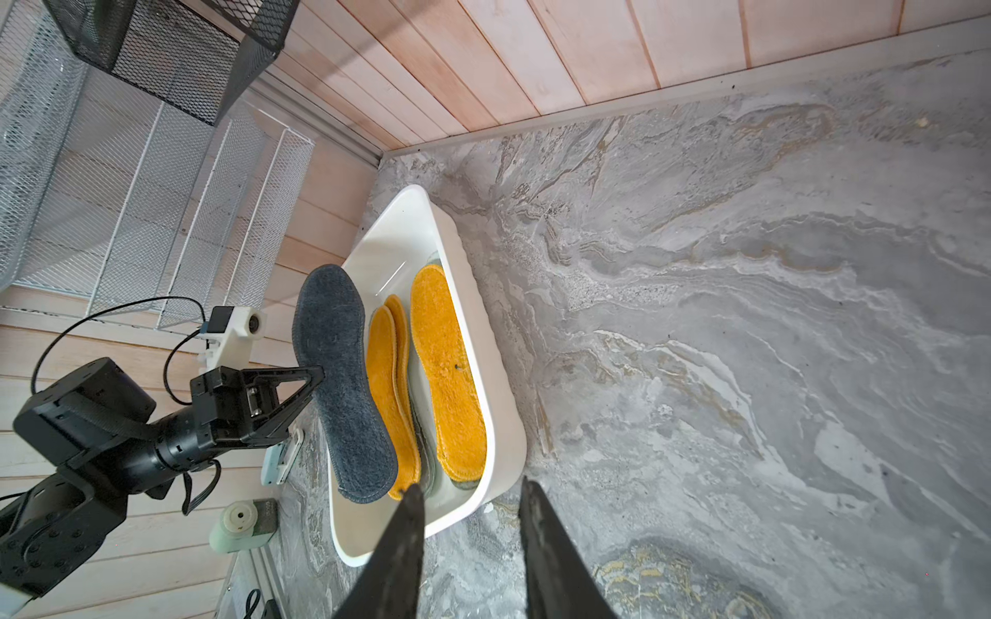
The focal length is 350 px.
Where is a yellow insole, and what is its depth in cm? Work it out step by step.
Location: (438, 342)
Edges: (424, 267), (469, 481)
Size in the image = √((469 − 424)² + (481 − 267)²) = 219 px
Real size ≈ 23.3 cm
Distance from the camera = focal length × real size / size in the image = 350 × 23.3 / 219 = 37.2 cm
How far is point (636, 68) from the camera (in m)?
0.324
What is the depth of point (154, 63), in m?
0.408
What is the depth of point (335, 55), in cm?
48.1
